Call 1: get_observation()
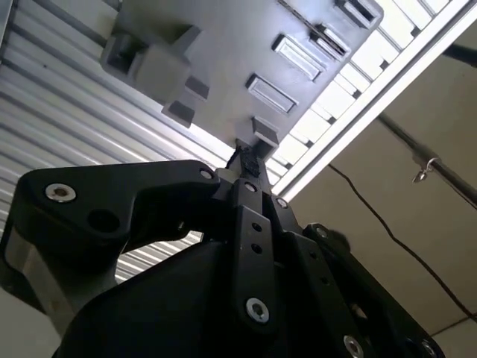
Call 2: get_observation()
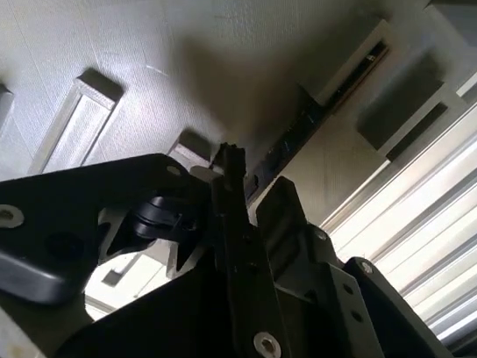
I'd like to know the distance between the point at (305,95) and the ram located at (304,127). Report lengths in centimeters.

1.5 cm

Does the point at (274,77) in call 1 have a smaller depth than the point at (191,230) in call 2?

no

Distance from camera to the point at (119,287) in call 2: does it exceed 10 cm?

yes

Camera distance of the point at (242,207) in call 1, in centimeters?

9.8 cm

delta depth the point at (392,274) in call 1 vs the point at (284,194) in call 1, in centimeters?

137.1 cm

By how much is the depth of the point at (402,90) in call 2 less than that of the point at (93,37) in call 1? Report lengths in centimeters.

14.9 cm

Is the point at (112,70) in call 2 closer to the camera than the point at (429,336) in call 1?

no

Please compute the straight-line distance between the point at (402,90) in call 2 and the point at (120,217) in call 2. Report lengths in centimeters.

12.6 cm

